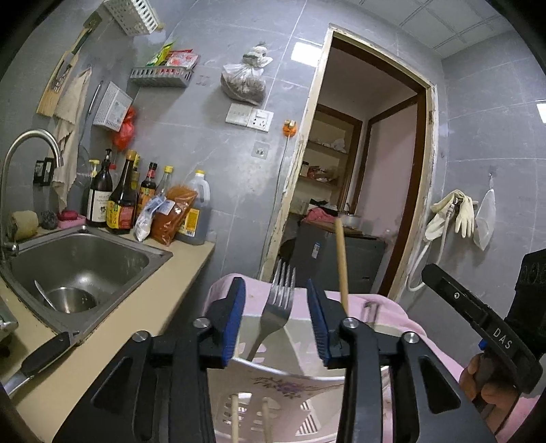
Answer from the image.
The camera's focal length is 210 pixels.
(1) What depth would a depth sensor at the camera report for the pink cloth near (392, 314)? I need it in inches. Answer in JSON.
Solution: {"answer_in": 17.8}
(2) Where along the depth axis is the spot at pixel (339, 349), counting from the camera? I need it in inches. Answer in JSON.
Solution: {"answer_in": 2.7}
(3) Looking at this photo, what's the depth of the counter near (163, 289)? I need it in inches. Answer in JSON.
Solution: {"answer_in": 14.0}
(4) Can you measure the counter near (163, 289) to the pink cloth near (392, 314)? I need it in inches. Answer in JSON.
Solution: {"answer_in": 21.3}
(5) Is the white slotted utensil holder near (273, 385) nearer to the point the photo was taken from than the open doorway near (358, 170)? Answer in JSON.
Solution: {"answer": true}
